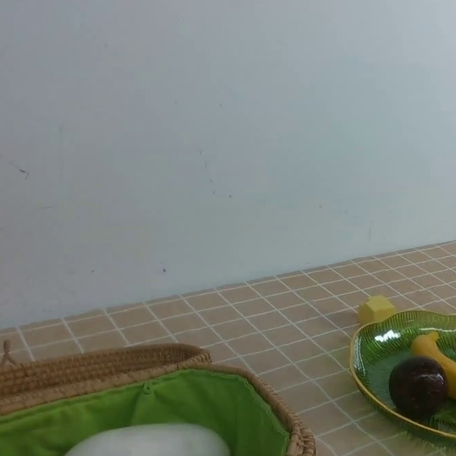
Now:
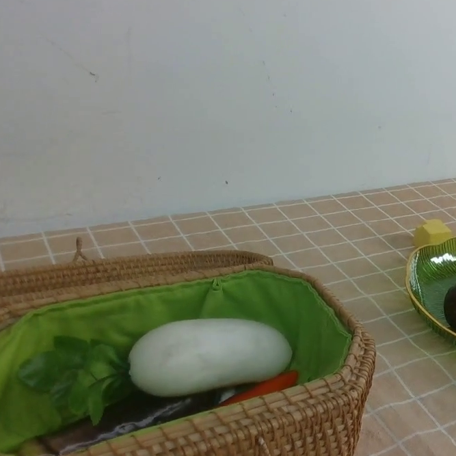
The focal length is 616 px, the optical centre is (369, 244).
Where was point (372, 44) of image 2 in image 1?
[307, 129]
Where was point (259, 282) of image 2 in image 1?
[193, 381]
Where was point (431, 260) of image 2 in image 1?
[375, 338]
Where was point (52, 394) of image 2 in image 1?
out of view
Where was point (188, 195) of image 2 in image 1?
[124, 286]
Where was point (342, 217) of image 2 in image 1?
[286, 298]
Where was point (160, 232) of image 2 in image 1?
[94, 326]
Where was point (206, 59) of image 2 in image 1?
[140, 150]
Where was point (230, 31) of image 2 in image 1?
[164, 123]
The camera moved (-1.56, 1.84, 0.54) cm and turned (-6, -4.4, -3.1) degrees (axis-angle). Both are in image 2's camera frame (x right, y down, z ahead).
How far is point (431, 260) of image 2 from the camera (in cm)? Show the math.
In image 1: (375, 338)
Lens distortion: small
Without the rotation = (375, 338) rotated by (6, 4.4, 3.1) degrees = (419, 274)
Parallax in y = 274 - 260 = 14 px
Pixels from centre = 274 - 244 = 30 px
Depth = (focal length * move down - pixels from centre * move ahead) / parallax = (616 * 1.84 - 30 * 0.54) / 14 = (1133.44 - 16.2) / 14 = 1117.24 / 14 = 79.8 cm
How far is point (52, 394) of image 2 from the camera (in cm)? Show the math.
In image 1: out of view, so can't triangulate
Estimated depth: about 41.8 cm
